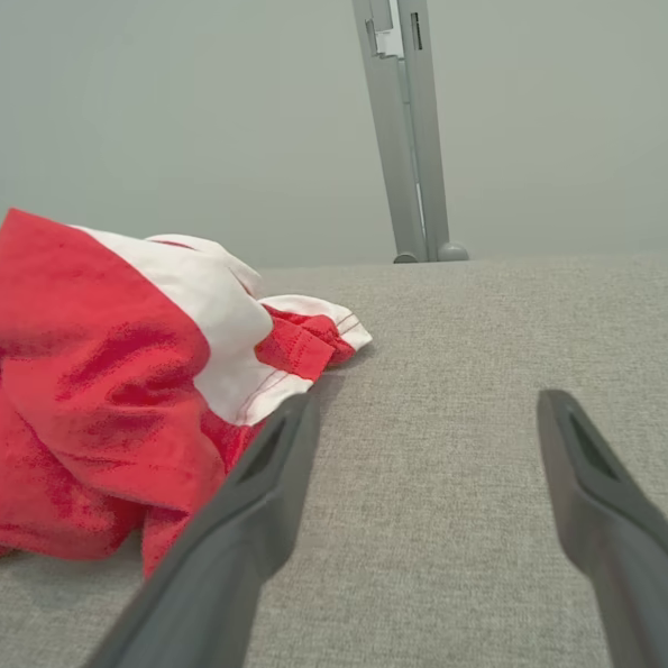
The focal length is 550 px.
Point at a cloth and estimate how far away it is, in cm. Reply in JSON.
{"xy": [98, 390], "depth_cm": 17.9}
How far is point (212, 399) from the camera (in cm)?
21.5
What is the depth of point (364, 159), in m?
0.66
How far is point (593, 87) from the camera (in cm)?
57.6
